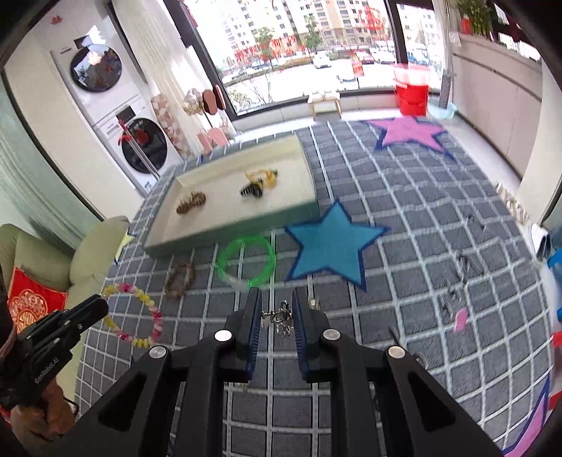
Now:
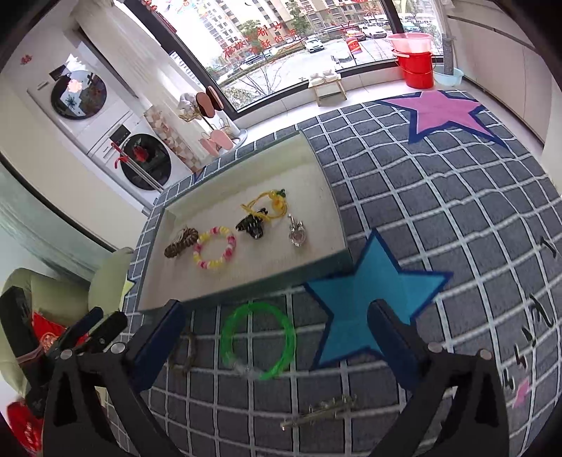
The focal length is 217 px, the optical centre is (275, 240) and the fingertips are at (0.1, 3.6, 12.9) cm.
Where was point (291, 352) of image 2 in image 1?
[272, 268]
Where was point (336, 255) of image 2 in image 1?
[308, 204]
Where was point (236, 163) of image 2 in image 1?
[240, 151]
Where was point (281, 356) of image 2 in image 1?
[264, 269]
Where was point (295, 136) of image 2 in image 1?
[291, 137]
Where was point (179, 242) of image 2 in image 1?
[189, 201]
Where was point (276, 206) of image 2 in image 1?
[269, 179]
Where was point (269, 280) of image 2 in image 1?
[259, 220]
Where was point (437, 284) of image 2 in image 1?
[378, 233]
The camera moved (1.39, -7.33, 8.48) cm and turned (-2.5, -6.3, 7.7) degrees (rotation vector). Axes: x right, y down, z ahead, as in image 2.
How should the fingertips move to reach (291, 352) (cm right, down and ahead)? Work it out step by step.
In image 1: (272, 268)
Lens distortion: too large to triangulate
Depth ~ 16.1 cm
Right of the camera ~ 1.4 cm
Down from the camera ~ 9.2 cm
From the fingertips = (right, down, depth) - fingertips = (1.4, 9.2, 16.1) - (0.1, 3.6, 12.9) = (1.3, 5.6, 3.2) cm
Is that point where the fingertips would close? no
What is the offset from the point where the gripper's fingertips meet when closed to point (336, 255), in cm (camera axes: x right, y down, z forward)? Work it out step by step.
In image 1: (308, 204)
Lens distortion: small
With the camera's turn undone = (308, 204) rotated by (2.5, 6.3, -7.7) degrees = (327, 187)
Shift in y = 187 - 255 = -68 px
Pixels from centre = 187 - 240 = -53 px
Depth = (focal length * move down - pixels from centre * move ahead) / shift = (217 * (-7.33) - (-53) * 8.48) / (-68) = (-1590.61 - (-449.44)) / (-68) = -1141.17 / (-68) = 16.8 cm
Right of the camera ~ 4.9 cm
Down from the camera ~ 1.2 cm
From the fingertips = (right, down, depth) - fingertips = (4.9, 1.2, 16.8) - (0.1, 3.6, 12.9) = (4.8, -2.4, 3.9) cm
Is that point where the fingertips would close? no
